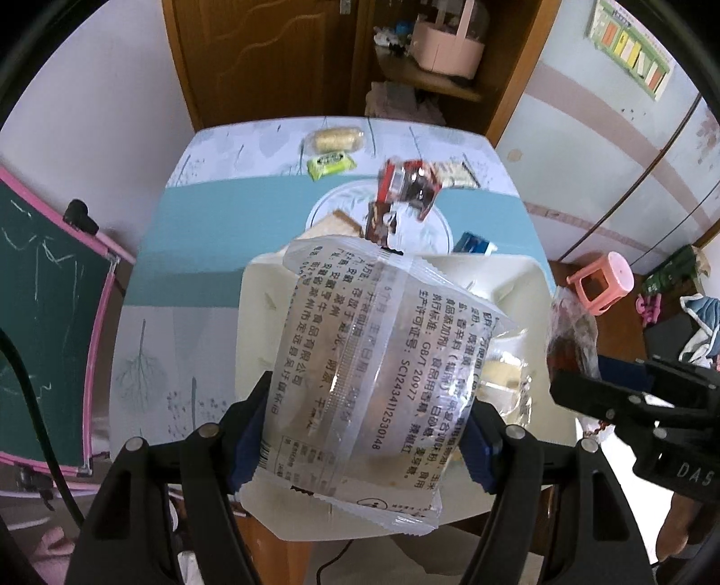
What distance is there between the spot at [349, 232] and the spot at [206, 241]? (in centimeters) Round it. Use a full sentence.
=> Measured point to point, the spot at [349, 232] and the spot at [206, 241] are 20 cm apart.
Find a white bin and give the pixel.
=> [266, 288]
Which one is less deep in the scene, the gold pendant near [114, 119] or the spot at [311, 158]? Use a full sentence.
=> I can't answer that: there isn't a gold pendant in the photo.
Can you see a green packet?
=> yes
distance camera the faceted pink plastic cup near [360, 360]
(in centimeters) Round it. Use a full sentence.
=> I don't see a faceted pink plastic cup.
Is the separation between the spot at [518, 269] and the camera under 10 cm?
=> no
